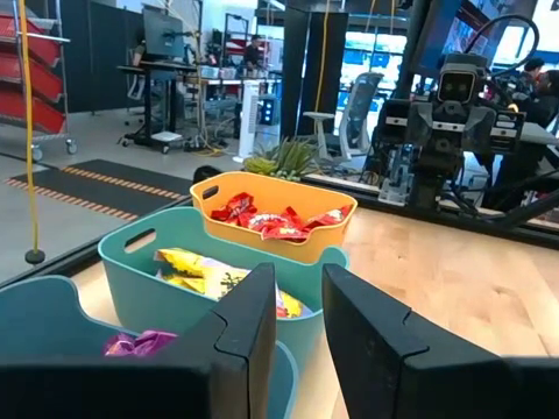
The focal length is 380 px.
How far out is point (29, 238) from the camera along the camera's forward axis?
217.8 centimetres

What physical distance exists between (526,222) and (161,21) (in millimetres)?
4333

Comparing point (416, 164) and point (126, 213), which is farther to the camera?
point (126, 213)

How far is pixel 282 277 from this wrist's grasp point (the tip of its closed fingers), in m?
0.290

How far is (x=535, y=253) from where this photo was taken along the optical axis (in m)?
0.633

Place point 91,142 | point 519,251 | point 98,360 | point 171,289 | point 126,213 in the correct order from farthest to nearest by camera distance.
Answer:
1. point 91,142
2. point 126,213
3. point 519,251
4. point 171,289
5. point 98,360

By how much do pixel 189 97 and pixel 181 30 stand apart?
801mm

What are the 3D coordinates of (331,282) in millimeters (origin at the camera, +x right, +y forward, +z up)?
(13, 93, -18)

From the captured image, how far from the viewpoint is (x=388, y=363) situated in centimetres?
6.3

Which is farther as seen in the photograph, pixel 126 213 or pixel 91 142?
pixel 91 142

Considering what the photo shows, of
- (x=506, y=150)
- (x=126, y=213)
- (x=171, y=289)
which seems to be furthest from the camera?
(x=126, y=213)

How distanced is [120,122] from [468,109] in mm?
5298

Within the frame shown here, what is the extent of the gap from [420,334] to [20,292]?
27.4 centimetres

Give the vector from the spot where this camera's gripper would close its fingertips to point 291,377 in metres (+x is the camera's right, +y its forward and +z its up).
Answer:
(-0.001, 0.095, -0.071)

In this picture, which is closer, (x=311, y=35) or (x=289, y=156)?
(x=289, y=156)

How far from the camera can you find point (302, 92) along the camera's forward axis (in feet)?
11.990

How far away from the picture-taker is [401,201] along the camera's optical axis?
746 millimetres

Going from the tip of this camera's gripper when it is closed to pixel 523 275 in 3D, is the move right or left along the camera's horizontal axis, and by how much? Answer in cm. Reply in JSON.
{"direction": "right", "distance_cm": 34.3}

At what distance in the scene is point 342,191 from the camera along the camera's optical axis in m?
0.799

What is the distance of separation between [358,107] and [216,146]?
220.2 centimetres

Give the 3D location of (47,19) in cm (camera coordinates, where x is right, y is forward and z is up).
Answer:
(-238.2, 379.6, 195.1)

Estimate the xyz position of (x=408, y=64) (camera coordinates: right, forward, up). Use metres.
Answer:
(0.356, 1.054, 0.402)

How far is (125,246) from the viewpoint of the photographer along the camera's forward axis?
359 mm

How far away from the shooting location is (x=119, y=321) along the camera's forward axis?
1.135ft

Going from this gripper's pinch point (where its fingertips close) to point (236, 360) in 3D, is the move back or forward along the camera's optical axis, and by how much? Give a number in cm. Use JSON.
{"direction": "back", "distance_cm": 5.6}

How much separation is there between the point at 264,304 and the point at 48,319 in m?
0.252

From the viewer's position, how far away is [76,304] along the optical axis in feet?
0.868
